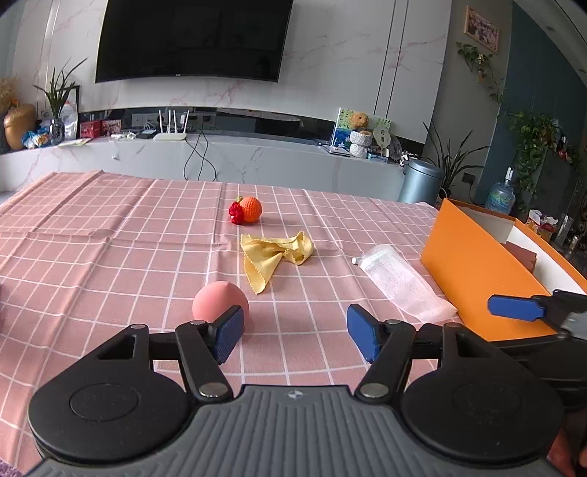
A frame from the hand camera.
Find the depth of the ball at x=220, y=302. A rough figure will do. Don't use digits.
Two hundred eighteen millimetres.
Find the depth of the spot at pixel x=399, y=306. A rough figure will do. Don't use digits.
Three hundred eighteen millimetres.
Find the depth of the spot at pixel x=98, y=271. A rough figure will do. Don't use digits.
Two hundred seventy-five millimetres.
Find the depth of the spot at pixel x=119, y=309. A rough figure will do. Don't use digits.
Two hundred thirty-seven millimetres.
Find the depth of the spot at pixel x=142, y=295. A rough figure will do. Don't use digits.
Two hundred sixty-three millimetres.
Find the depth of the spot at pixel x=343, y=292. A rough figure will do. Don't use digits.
Three hundred twenty-nine millimetres.
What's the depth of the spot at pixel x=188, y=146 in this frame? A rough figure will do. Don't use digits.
One thousand three hundred ninety-eight millimetres.
